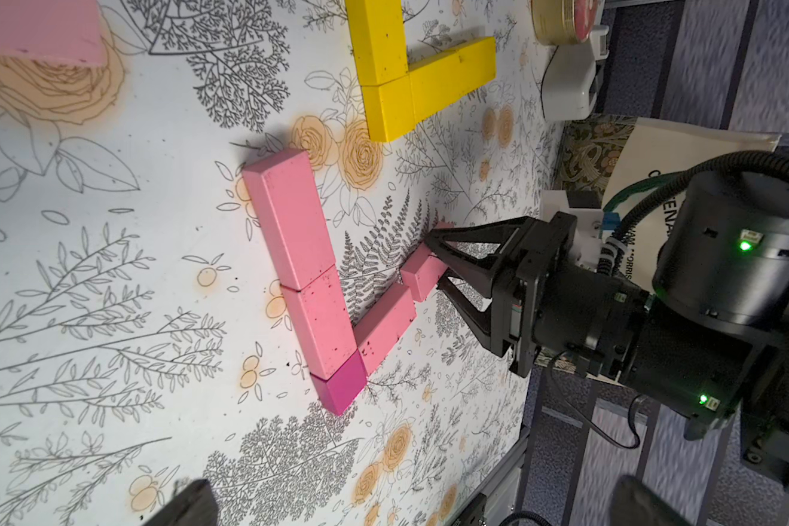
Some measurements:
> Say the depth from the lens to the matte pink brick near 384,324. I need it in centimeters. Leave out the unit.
27.5
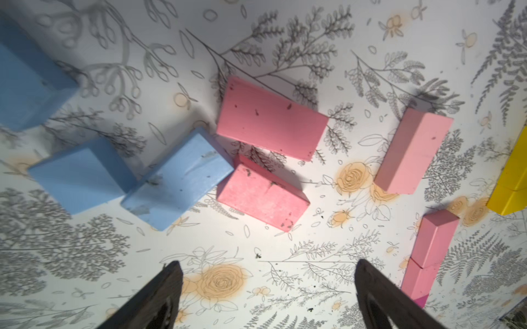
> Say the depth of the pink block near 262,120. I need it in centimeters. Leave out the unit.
10.1
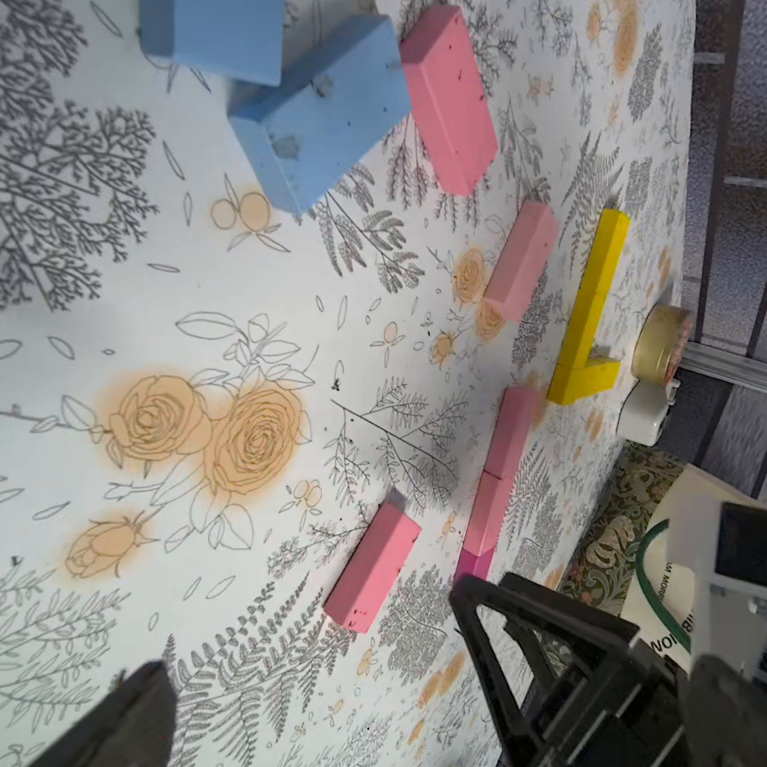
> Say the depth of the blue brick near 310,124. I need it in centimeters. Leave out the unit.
15.4
